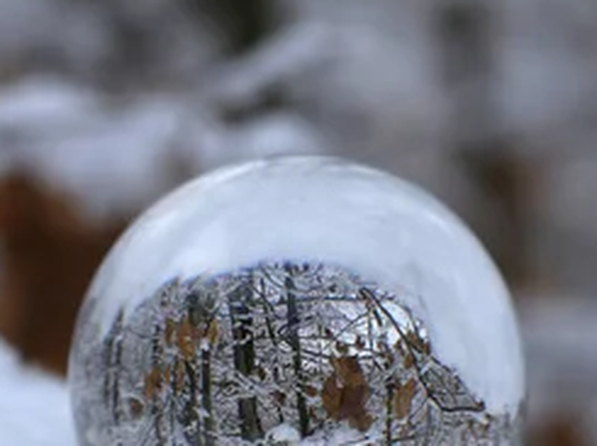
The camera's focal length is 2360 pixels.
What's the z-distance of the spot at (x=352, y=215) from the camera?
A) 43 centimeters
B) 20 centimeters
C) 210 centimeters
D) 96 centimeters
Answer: A)
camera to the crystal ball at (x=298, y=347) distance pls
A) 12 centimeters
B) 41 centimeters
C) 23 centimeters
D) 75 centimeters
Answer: B)
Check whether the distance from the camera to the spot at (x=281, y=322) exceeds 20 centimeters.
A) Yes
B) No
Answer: A)
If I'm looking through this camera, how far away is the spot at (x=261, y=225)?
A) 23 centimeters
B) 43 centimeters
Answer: B)
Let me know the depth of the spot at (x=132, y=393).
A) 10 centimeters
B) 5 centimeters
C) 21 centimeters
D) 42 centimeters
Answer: D)
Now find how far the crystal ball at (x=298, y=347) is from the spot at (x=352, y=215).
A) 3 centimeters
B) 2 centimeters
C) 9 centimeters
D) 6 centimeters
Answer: A)
